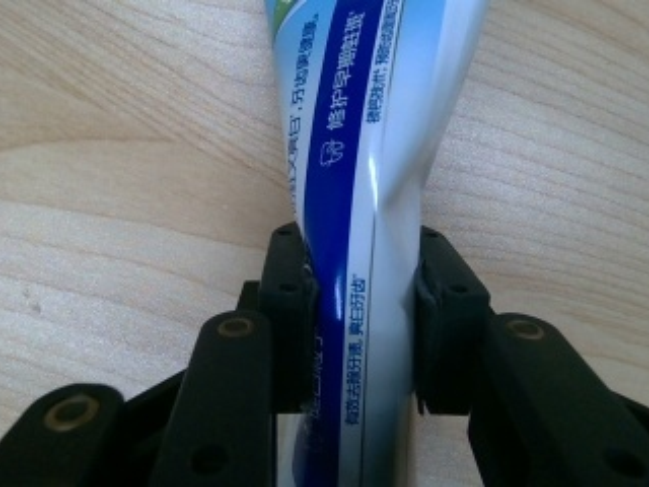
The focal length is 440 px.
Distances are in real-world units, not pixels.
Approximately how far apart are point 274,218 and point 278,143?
2.0cm

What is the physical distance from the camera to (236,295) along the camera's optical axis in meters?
0.12

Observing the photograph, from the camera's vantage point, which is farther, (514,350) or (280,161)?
(280,161)

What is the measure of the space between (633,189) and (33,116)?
6.37 inches

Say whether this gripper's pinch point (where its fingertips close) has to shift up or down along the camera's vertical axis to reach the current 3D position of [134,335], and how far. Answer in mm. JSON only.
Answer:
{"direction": "down", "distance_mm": 18}

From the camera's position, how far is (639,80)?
120 mm

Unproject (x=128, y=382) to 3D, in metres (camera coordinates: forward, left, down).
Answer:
(0.115, 0.052, 0.037)

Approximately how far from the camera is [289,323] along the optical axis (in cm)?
7.0

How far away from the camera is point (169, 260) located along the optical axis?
11.5 centimetres

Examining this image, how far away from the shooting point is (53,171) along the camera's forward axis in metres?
0.11

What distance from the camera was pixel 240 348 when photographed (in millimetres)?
63

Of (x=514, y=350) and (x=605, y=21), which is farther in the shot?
(x=605, y=21)

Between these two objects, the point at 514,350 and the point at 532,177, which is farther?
the point at 532,177

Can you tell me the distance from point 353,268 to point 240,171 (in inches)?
2.26

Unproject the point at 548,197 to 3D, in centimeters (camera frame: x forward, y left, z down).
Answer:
(11.9, -6.0, -1.2)

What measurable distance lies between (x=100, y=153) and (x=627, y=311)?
147 millimetres

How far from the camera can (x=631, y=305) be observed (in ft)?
0.39

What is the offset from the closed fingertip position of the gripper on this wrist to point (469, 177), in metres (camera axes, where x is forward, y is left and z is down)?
(0.006, -0.032, -0.024)

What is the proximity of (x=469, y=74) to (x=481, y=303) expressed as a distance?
7.5cm

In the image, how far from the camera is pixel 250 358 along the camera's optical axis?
2.40 inches

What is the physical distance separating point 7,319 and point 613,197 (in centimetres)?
16.5

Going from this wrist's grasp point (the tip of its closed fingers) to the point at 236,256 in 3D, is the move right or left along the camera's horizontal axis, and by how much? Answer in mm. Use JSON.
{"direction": "left", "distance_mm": 30}

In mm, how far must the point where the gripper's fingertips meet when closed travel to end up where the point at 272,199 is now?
28

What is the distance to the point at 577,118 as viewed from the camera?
0.12m

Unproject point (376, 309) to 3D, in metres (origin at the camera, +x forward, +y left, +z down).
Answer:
(0.071, -0.008, 0.011)
